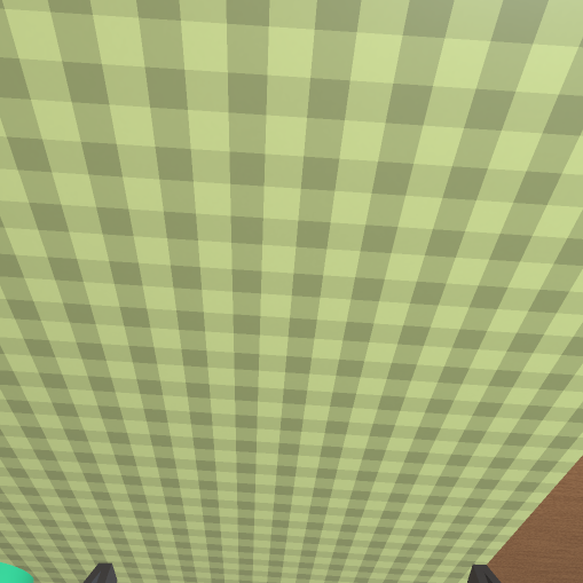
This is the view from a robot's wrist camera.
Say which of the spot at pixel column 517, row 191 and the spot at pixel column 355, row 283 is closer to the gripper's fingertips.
The spot at pixel column 355, row 283.
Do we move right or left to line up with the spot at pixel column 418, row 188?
Right.
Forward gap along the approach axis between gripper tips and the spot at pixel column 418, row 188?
Roughly 0.3 inches.
